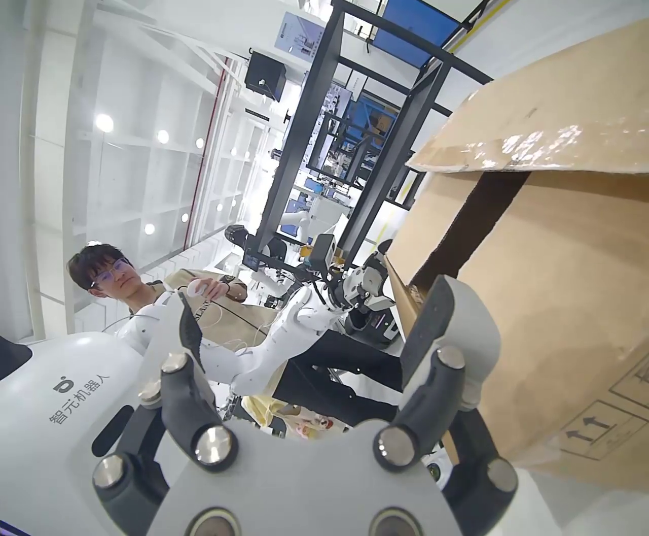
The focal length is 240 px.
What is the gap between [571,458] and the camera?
0.114 meters

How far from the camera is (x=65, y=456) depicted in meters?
0.233

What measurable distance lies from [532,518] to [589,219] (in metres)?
0.280

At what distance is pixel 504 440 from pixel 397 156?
778 mm

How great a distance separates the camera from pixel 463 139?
0.239m

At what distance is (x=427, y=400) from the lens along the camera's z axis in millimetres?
66

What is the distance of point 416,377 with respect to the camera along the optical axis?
7.7 cm

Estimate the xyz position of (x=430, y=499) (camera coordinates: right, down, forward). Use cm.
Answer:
(2.2, 4.8, 4.9)

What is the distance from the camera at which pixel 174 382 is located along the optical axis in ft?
0.237

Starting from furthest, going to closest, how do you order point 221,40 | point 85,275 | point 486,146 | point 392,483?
point 221,40 → point 85,275 → point 486,146 → point 392,483

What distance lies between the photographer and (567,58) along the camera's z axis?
0.156 metres

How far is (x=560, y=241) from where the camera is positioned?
126 millimetres

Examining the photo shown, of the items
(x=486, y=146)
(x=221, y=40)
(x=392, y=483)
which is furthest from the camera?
(x=221, y=40)

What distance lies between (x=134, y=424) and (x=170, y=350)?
0.023 meters

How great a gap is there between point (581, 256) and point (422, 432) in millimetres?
123

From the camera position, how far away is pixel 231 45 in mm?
2917

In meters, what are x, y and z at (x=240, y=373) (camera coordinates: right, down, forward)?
(-0.223, 0.286, 0.655)

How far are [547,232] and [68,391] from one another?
19.36 inches

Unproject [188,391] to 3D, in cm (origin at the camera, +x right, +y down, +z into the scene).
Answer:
(-3.9, 3.6, 7.1)

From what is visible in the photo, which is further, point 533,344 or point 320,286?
point 320,286

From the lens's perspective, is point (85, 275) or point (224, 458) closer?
point (224, 458)

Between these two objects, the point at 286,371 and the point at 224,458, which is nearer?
the point at 224,458

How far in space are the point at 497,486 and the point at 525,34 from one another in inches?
106.37
